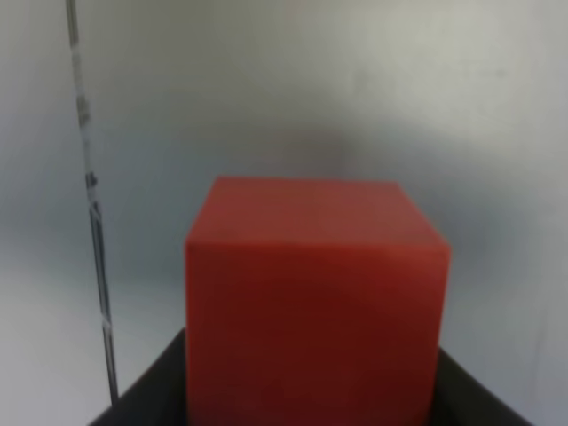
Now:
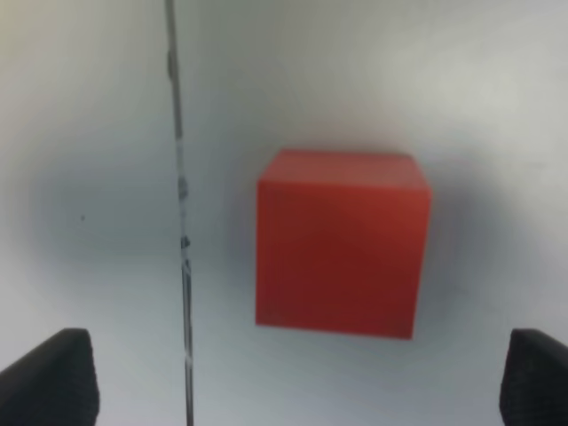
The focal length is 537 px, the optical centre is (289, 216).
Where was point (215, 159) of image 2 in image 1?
[122, 73]
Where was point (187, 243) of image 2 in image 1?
[94, 181]
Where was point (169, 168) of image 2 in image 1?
[64, 85]
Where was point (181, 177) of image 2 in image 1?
[80, 97]
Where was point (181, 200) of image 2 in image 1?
[82, 126]
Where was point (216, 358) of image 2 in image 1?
[140, 320]
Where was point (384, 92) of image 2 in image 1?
out of view
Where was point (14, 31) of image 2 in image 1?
out of view
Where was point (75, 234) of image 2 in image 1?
out of view
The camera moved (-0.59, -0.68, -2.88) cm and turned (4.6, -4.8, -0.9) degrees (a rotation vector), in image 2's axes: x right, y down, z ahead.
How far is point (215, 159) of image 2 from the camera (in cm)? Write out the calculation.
Match in image 1: (122, 73)
Lens distortion: small
Without the rotation = (122, 73) rotated by (-4.6, 4.8, 0.9) degrees = (175, 119)
Disparity in x = 175 - 215 = -40 px
Pixels from centre = 175 - 289 = -114 px
Depth = (focal length · move right - pixels from centre · move ahead) / disparity = (537 · (-0.59) - (-114) · (-2.88)) / (-40) = (-316.83 - 328.32) / (-40) = -645.15 / (-40) = 16.1 cm
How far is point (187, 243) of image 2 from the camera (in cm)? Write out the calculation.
Match in image 1: (94, 181)
Lens distortion: small
Without the rotation = (94, 181) rotated by (-4.6, 4.8, 0.9) degrees = (144, 222)
Disparity in x = 144 - 187 = -43 px
Pixels from centre = 144 - 289 = -145 px
Depth = (focal length · move right - pixels from centre · move ahead) / disparity = (537 · (-0.59) - (-145) · (-2.88)) / (-43) = (-316.83 - 417.6) / (-43) = -734.43 / (-43) = 17.1 cm
